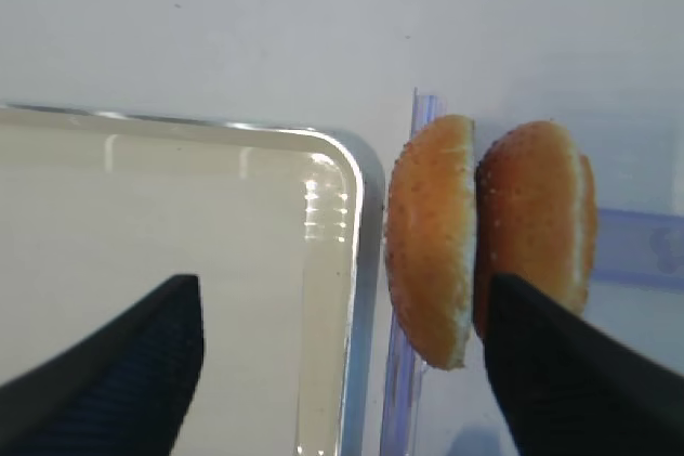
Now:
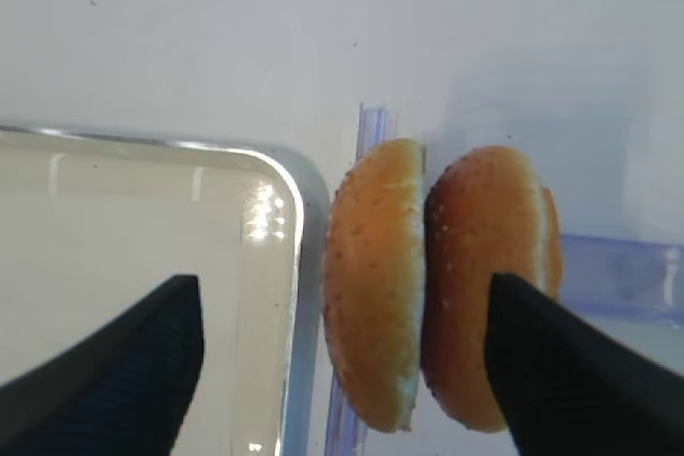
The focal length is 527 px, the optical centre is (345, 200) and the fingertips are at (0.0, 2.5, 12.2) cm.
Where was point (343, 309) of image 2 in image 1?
[405, 253]
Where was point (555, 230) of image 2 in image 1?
[591, 190]
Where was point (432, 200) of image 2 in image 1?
[480, 170]
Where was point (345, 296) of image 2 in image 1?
[407, 242]
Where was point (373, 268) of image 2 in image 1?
[431, 216]
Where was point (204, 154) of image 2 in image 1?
[264, 135]
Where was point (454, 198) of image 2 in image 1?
[500, 165]
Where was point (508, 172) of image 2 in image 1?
[549, 141]
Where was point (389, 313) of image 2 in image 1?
[445, 254]
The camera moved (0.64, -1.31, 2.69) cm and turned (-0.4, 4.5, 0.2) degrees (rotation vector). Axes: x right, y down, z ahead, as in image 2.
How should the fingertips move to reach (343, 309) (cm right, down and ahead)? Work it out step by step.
Same point in image 1: (405, 253)
Lens distortion: small
With the camera's turn undone = (405, 253) rotated by (0.4, -4.5, -0.2) degrees = (364, 249)
Parallax in y = 249 - 309 = -60 px
Pixels from centre = 249 - 200 = 49 px
Depth = (focal length * move down - pixels from centre * move ahead) / parallax = (527 * (-1.31) - 49 * 2.69) / (-60) = (-690.37 - 131.81) / (-60) = -822.18 / (-60) = 13.7 cm
Right of the camera = (x - centre x) * depth / focal length = (343 - 345) * 13.7 / 527 = -0.1 cm
Down from the camera = (y - centre y) * depth / focal length = (309 - 200) * 13.7 / 527 = 2.8 cm
From the fingertips = (right, down, depth) - fingertips = (-0.1, 2.8, 13.7) - (0.0, 2.5, 12.2) = (-0.1, 0.3, 1.5) cm
Between the fingers? maybe
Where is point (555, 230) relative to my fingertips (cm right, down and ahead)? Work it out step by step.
Same point in image 1: (591, 190)
Lens distortion: small
With the camera's turn undone = (591, 190) rotated by (0.4, -4.5, -0.2) degrees = (542, 186)
Parallax in y = 186 - 230 = -44 px
Pixels from centre = 186 - 200 = -14 px
Depth = (focal length * move down - pixels from centre * move ahead) / parallax = (527 * (-1.31) - (-14) * 2.69) / (-44) = (-690.37 - (-37.66)) / (-44) = -652.71 / (-44) = 14.8 cm
Right of the camera = (x - centre x) * depth / focal length = (555 - 345) * 14.8 / 527 = 5.9 cm
Down from the camera = (y - centre y) * depth / focal length = (230 - 200) * 14.8 / 527 = 0.8 cm
From the fingertips = (right, down, depth) - fingertips = (5.9, 0.8, 14.8) - (0.0, 2.5, 12.2) = (5.9, -1.7, 2.6) cm
Between the fingers? no
